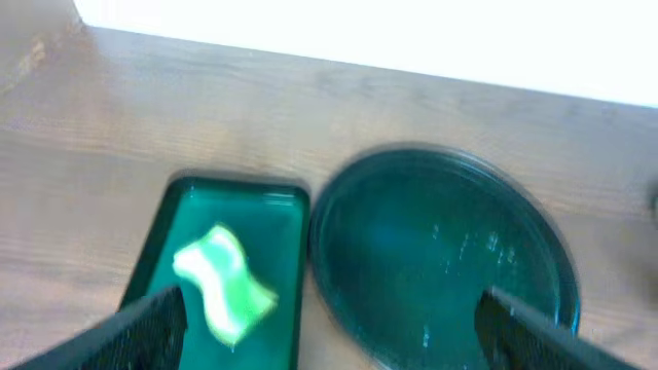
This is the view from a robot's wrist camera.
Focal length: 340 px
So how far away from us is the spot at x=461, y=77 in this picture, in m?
0.762
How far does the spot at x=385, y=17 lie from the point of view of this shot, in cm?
66.2
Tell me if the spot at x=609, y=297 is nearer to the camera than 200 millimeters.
nope
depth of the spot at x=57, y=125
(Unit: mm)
517
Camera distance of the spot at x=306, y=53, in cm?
73.0
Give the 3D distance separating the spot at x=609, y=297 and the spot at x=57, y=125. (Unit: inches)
33.3
